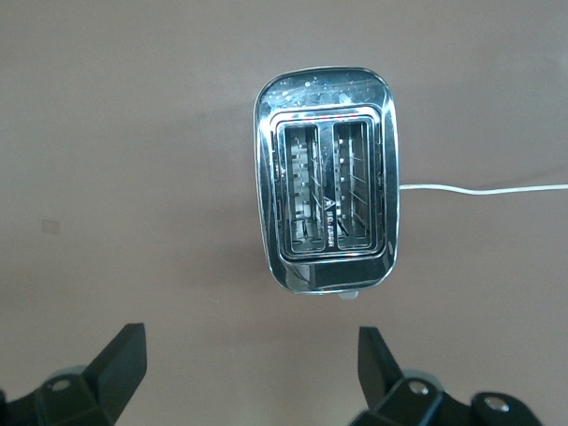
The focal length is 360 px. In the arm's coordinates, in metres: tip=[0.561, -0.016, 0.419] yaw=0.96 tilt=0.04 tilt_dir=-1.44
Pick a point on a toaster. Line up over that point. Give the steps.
Toaster: at (327, 178)
Spot straight below the gripper: (274, 225)
Gap right in the image ≈ 0.058 m
Gap up in the image ≈ 0.052 m
Image right, in the arm's axes = (cos(yaw), sin(yaw)) = (cos(0.96), sin(0.96)) = (0.574, 0.819)
Image up, in the arm's axes = (-sin(yaw), cos(yaw)) = (-0.819, 0.574)
Move = gap right × image right + gap up × image up = 0.058 × (0.574, 0.819) + 0.052 × (-0.819, 0.574) = (-0.009, 0.077) m
Target = tip + move = (0.561, -0.016) + (-0.009, 0.077) = (0.552, 0.061) m
Distance to move = √((-0.009)² + 0.077²) = 0.078 m
Lined up already (within 0.02 m)? 0.078 ≥ 0.02, so no
